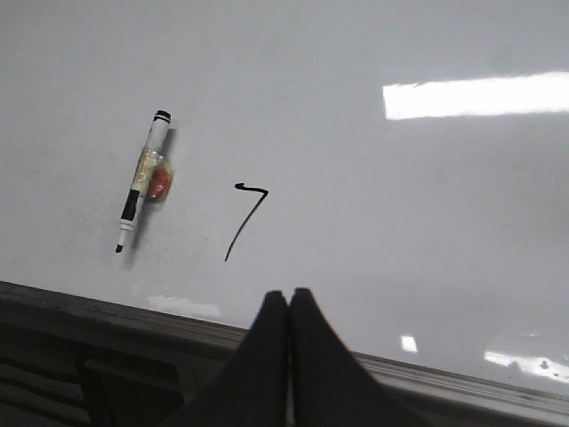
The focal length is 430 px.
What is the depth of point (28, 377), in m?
0.566
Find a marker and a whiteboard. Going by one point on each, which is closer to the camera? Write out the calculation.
Marker: pixel (151, 156), depth: about 40.0 cm
Whiteboard: pixel (421, 224), depth: about 31.5 cm
Comparison: 31.5 < 40.0
Closer to the camera: whiteboard
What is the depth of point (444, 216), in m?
0.311
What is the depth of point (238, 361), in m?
0.079
